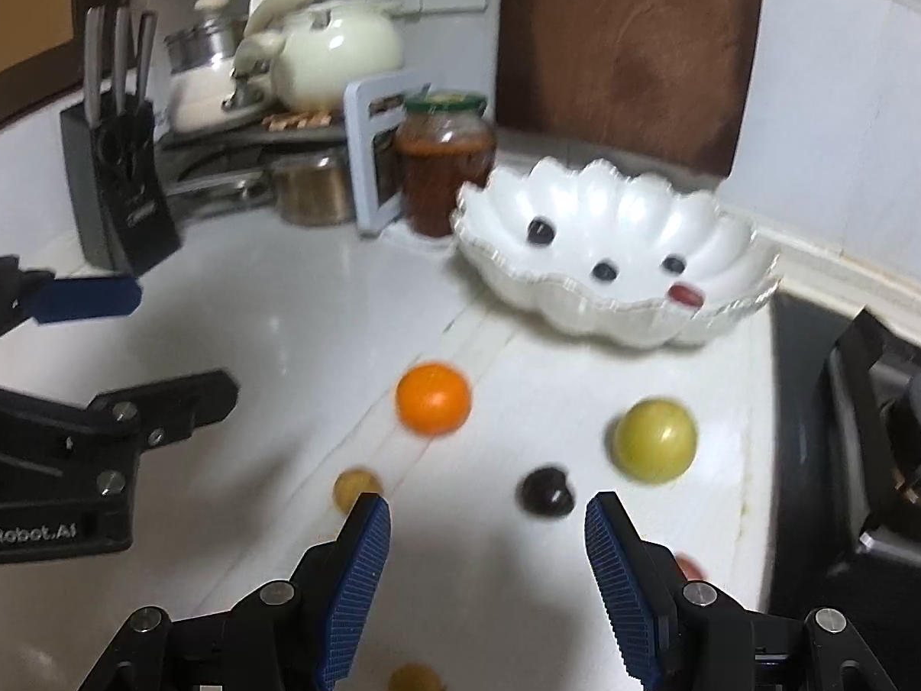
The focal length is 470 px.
Select the object that is smaller in real life: the yellow-green fruit at pixel 656,434 or the dark berry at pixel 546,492.
the dark berry
Should the bowl at pixel 635,262 go left or right if it is to be horizontally centred in this photo?
left
Quick one: is the bowl at pixel 635,262 farther from the lens than the dark berry, or closer?
farther
Taking the bowl at pixel 635,262 as the starting point, is the yellow-green fruit at pixel 656,434 up or down in the frame?
down
To be centred horizontally in the shot, must the yellow-green fruit at pixel 656,434 move to the right or to the left?
left
Which direction on screen, down or up, brings the dark berry to the bowl at pixel 635,262?
up
